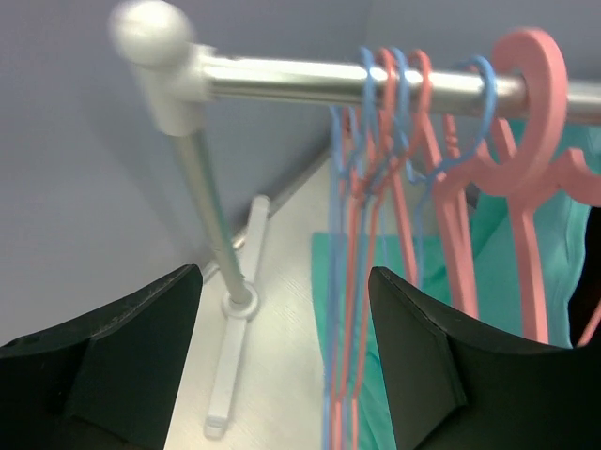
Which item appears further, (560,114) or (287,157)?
(287,157)

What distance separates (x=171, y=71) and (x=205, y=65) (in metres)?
0.016

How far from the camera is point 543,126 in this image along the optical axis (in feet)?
0.499

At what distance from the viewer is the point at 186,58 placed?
0.149 m

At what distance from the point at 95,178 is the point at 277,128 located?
0.944ft

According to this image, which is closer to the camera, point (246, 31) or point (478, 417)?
point (478, 417)

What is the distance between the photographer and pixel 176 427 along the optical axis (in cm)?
51.2

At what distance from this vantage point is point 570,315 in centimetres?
45.8

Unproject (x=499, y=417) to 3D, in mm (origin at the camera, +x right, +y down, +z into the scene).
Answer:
(32, 30, 58)

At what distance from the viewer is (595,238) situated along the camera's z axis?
0.415m

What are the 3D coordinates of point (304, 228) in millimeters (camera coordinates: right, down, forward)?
(14, -4, 652)

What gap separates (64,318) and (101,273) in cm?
6.5

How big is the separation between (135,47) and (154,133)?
0.744 ft

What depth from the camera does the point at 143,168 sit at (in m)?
0.366

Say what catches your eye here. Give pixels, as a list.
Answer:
- thin light-blue hanger (335,280)

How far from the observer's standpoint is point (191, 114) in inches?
7.06

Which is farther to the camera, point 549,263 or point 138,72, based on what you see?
point 549,263

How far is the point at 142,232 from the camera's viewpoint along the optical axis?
0.433 metres
